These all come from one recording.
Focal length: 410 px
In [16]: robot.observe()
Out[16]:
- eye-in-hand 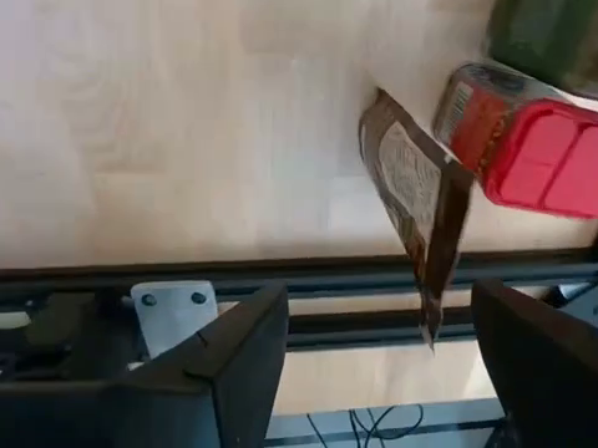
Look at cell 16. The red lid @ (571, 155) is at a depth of 15.2 centimetres.
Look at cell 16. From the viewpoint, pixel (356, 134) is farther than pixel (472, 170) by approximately 5.4 centimetres.
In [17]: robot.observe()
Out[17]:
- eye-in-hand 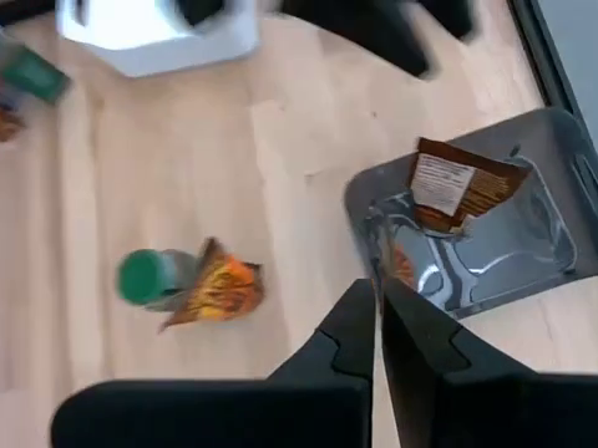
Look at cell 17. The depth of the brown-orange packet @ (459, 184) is 30.2 centimetres.
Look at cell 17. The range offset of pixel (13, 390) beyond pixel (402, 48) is 27.5 centimetres.
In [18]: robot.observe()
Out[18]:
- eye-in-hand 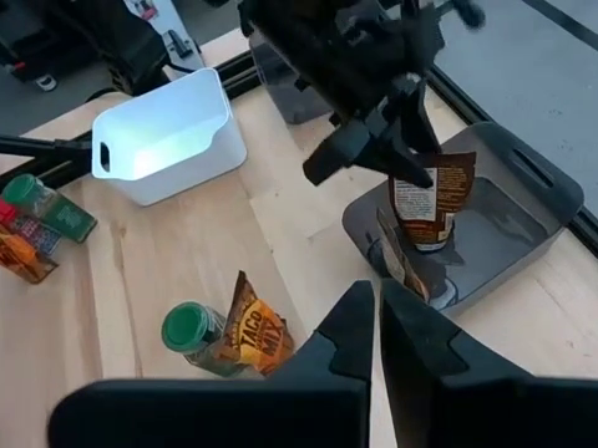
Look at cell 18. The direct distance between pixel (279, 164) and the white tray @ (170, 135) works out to 20.5 centimetres.
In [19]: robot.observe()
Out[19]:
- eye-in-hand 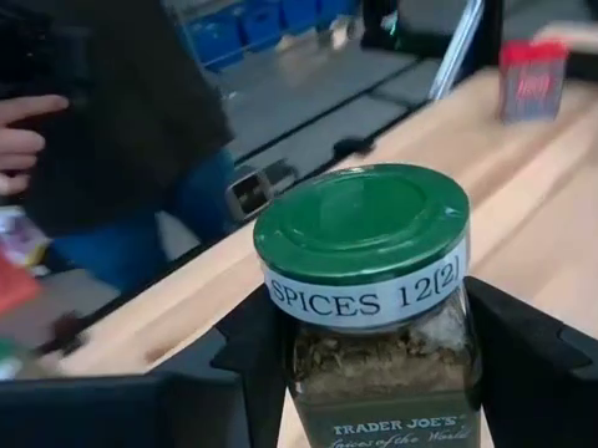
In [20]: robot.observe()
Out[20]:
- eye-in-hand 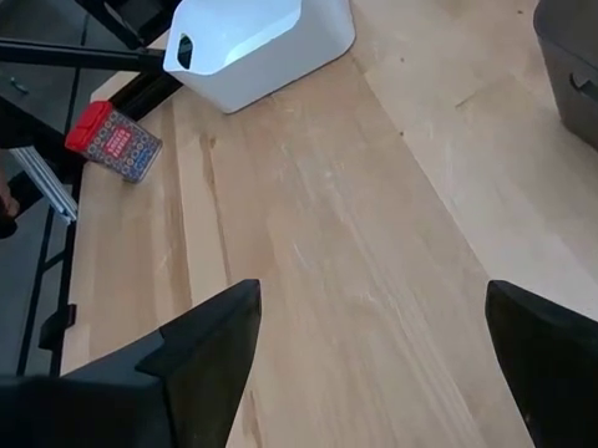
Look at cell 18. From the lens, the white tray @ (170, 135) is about 65.8 centimetres away.
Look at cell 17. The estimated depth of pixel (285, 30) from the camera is 47.2 centimetres.
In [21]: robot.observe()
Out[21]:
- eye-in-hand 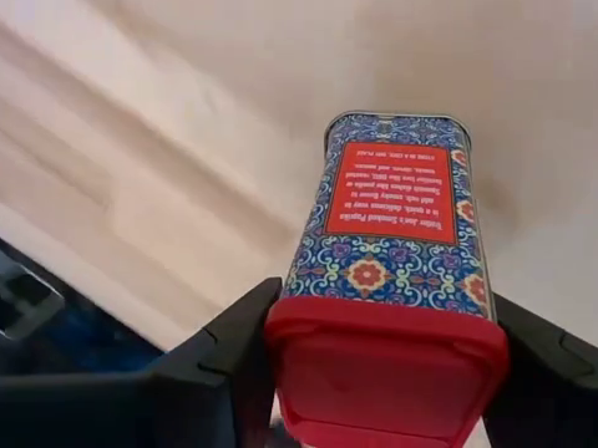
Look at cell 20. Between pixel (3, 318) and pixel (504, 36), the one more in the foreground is pixel (504, 36).
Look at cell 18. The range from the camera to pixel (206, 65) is 74.3 centimetres.
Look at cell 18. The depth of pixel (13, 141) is 61.3 centimetres.
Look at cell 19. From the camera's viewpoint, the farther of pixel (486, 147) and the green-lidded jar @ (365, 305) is pixel (486, 147).
